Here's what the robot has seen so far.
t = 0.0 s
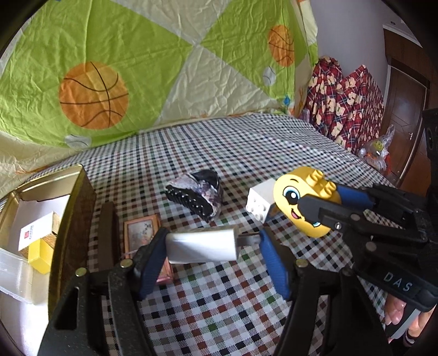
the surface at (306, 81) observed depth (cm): 53.6
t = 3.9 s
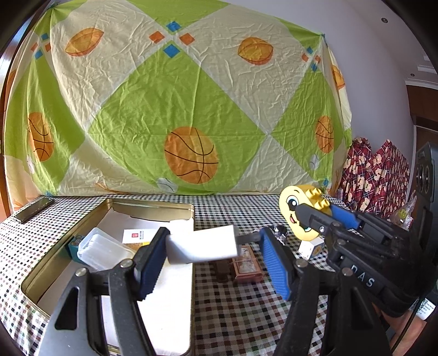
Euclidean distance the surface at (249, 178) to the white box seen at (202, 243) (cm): 45.0
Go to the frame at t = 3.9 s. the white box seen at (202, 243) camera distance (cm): 9.8
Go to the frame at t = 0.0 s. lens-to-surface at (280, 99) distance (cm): 48.5
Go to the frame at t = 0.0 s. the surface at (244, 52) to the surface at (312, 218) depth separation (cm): 22.9
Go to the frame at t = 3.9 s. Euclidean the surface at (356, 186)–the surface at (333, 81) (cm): 52.8
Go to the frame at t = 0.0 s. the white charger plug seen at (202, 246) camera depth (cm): 9.8
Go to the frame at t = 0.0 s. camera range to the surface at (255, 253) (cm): 15.2
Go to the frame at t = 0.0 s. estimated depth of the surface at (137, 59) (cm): 24.0
